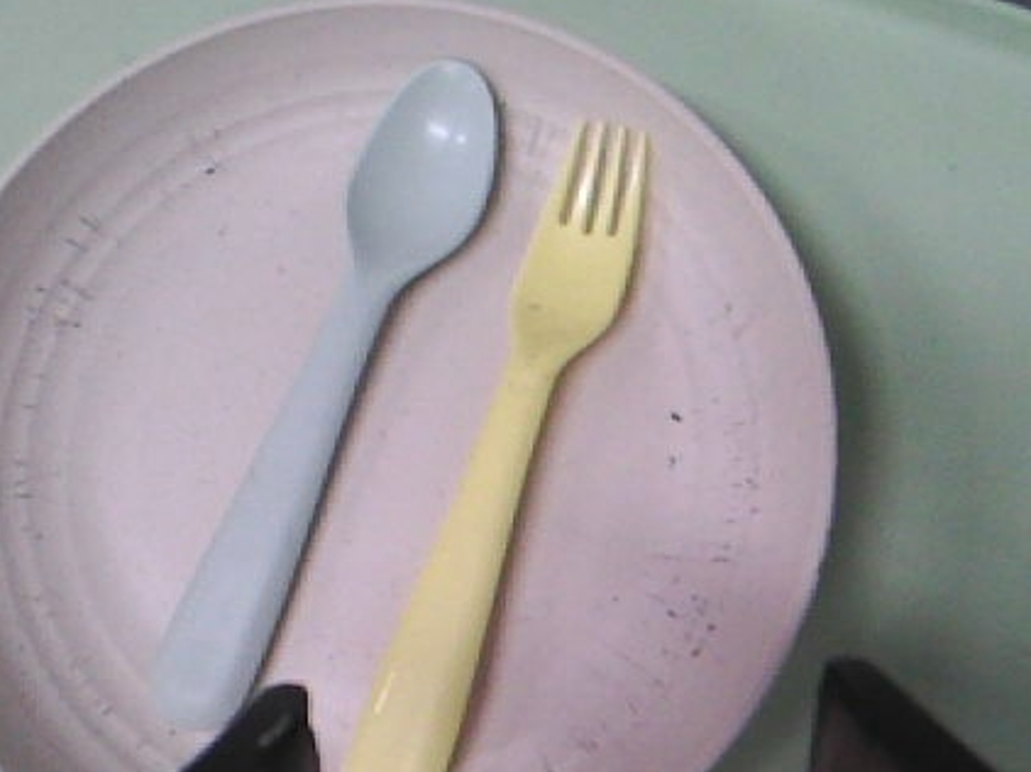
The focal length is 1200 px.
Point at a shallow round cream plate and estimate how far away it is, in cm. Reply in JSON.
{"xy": [130, 304], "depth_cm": 28.2}
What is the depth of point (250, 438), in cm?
27.4
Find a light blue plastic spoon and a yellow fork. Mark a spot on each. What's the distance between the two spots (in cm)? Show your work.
Light blue plastic spoon: at (423, 177), depth ≈ 27.7 cm
Yellow fork: at (575, 274), depth ≈ 27.5 cm
Offset across the image ≈ 4.2 cm
Depth offset = 27.7 - 27.5 = 0.2 cm
Straight-line distance = sqrt(offset across the image^2 + depth offset^2) = sqrt(4.2^2 + 0.2^2) = 4.2 cm
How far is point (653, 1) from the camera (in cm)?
29.5
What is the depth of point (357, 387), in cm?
27.3
